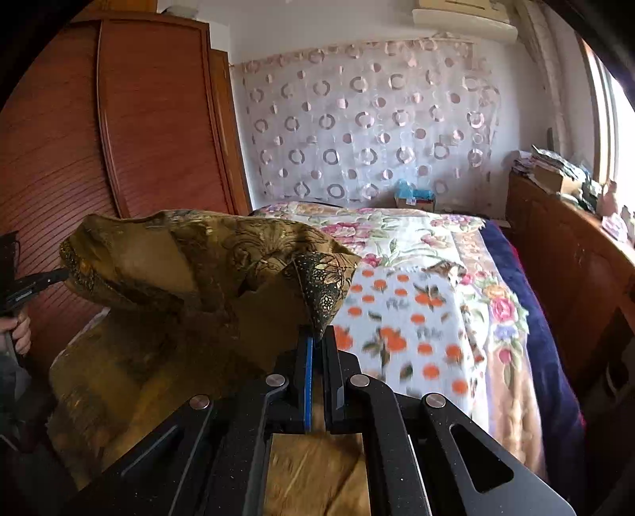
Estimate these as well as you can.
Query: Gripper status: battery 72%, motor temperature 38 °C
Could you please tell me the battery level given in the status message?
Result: The battery level is 72%.
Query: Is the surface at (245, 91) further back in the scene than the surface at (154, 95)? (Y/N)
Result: Y
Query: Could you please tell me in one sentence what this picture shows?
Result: A black gripper is in front of a shiny gold-brown patterned fabric in a bedroom, with a bed behind it.
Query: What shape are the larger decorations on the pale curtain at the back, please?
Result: Round rings
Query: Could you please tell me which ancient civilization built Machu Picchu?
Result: The Inca
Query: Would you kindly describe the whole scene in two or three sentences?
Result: This is a bedroom with a large reddish-brown wooden wardrobe on the left and a wooden cabinet with items on top on the right. A bed with floral covers stands in the middle, in front of a pale patterned curtain. In the foreground, black gripper jaws are near a gold-brown fabric, and a hand holding a dark device is visible at the left edge.
